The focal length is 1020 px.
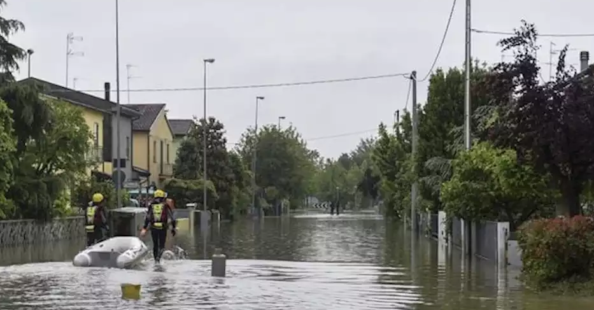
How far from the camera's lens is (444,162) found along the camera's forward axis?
139 feet

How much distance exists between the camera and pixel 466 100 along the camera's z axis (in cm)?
3176

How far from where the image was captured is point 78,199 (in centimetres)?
4884

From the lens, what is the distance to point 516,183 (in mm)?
26316

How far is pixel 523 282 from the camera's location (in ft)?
68.0

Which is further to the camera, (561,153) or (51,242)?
(51,242)

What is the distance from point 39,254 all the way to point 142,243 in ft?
28.1

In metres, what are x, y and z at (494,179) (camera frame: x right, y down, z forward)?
(5.49, 0.67, 28.39)

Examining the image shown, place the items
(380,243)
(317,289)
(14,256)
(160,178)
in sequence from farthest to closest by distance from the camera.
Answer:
(160,178), (380,243), (14,256), (317,289)

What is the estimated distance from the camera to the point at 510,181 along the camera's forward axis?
26.3m

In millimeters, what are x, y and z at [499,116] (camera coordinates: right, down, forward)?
(4795, -905, 24188)

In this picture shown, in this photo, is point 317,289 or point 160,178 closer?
point 317,289

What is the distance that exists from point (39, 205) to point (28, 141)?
2588mm

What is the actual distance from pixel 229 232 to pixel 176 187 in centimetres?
1998

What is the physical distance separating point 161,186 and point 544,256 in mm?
59001

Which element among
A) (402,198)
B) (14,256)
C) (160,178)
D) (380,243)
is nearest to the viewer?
(14,256)

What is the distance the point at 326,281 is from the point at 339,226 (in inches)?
1618

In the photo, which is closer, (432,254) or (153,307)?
(153,307)

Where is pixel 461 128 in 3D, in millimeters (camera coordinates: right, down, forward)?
(6282, -1022, 39051)

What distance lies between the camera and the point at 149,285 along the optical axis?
18.6 m

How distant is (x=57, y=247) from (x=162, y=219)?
1279 cm

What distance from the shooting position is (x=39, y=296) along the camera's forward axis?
16709 millimetres

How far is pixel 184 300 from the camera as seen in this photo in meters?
16.0
